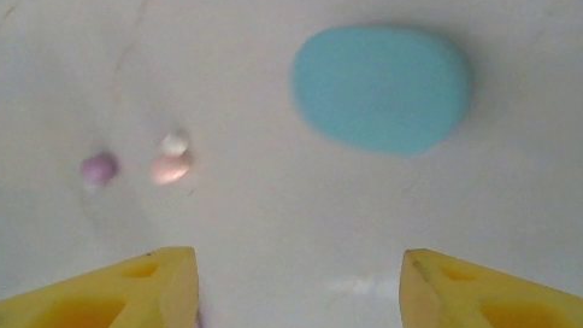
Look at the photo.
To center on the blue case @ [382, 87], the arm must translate right.
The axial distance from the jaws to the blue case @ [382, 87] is 6.9 cm.
